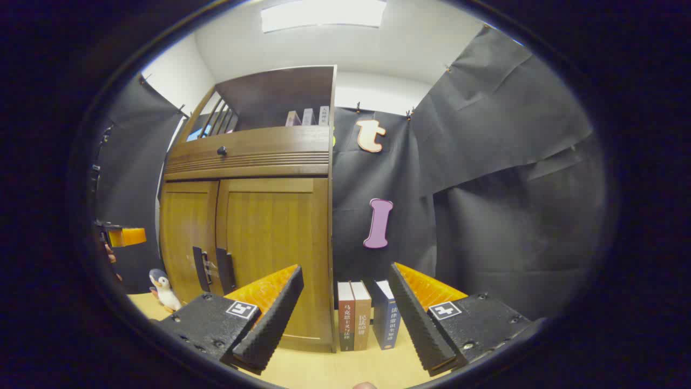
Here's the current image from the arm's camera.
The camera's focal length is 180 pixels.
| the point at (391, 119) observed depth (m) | 1.256 |
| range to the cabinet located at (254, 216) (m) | 0.355 |
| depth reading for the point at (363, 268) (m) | 1.018 |
